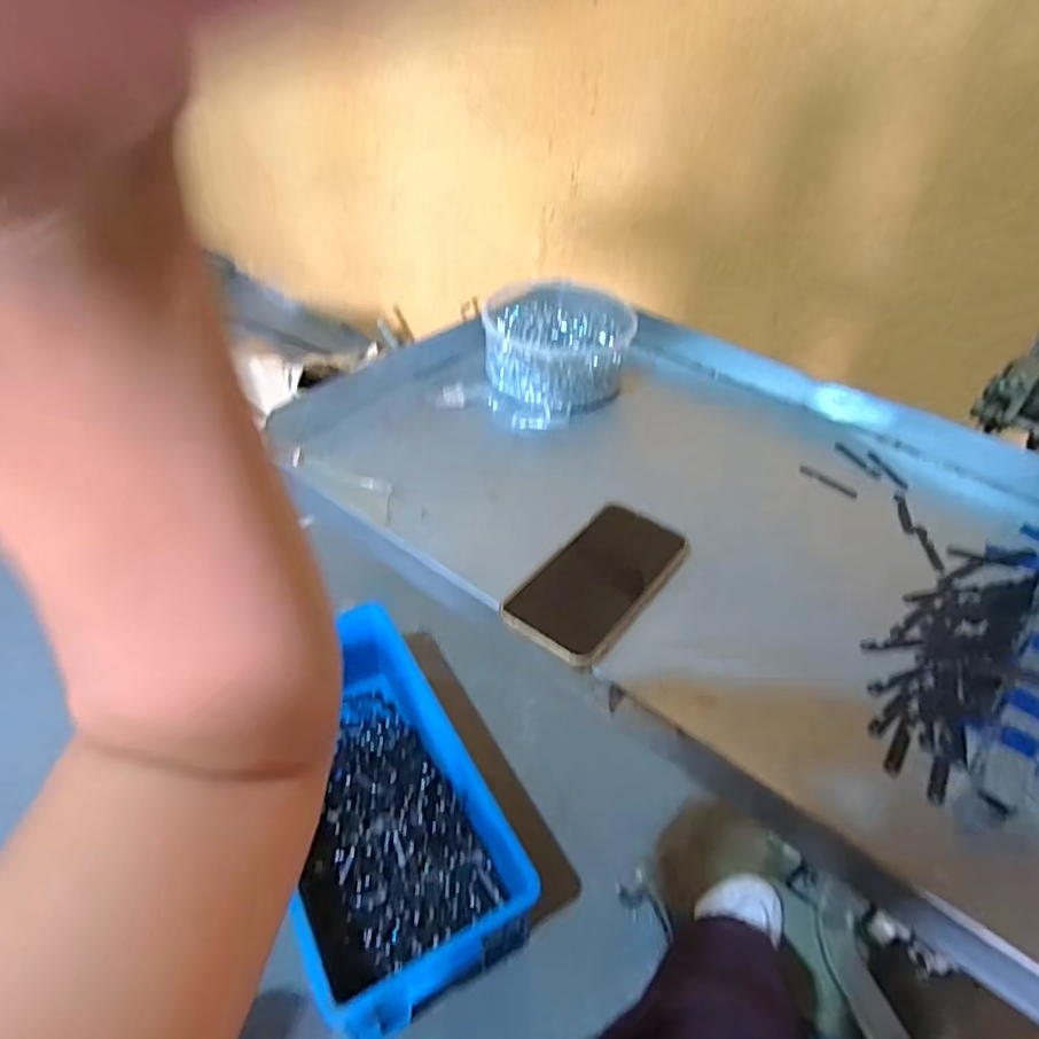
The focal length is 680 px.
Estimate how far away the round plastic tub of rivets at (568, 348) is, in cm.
69.1
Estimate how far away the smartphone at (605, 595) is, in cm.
47.7
